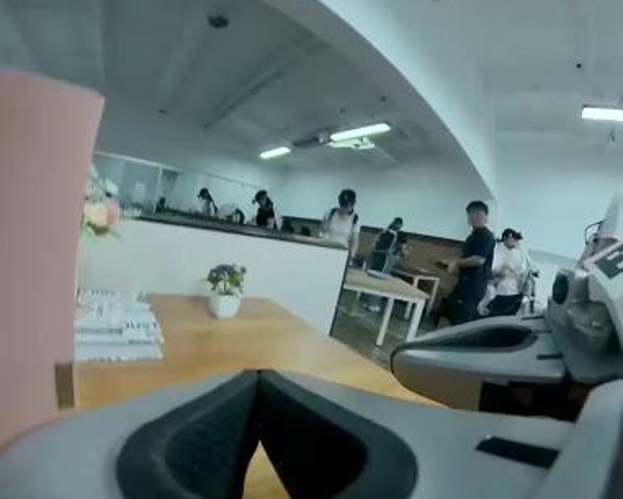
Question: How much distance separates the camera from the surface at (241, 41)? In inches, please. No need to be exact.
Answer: 104 inches

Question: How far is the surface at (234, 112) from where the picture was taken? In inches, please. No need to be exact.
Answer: 181 inches

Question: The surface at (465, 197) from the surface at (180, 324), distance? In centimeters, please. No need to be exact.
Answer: 474 centimeters

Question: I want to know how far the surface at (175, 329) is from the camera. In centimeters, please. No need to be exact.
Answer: 49 centimeters

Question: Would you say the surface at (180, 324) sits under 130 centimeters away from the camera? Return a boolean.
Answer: true

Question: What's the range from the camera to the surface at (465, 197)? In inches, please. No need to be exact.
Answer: 160 inches

